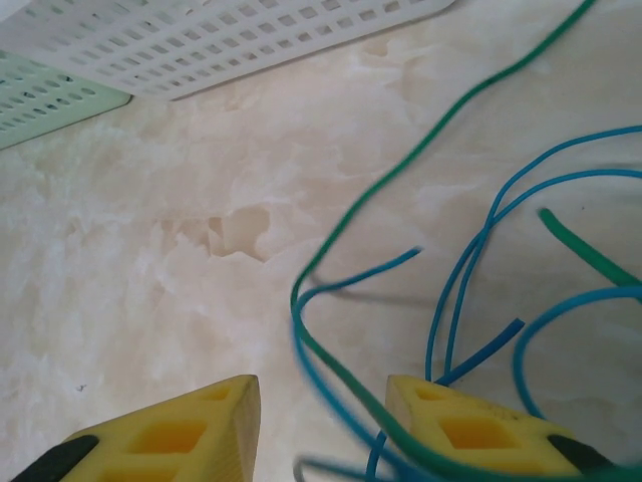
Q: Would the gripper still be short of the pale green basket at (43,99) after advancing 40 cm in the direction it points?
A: Nope.
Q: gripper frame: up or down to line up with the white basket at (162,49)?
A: Up.
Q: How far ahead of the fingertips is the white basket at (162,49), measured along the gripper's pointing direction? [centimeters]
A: About 13.8 cm.
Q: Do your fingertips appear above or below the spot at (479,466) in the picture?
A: Above.
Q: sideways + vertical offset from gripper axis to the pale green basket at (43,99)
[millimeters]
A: 192 mm left, 45 mm up.
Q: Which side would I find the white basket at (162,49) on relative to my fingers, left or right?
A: Left.
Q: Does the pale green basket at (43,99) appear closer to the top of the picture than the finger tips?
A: Yep.
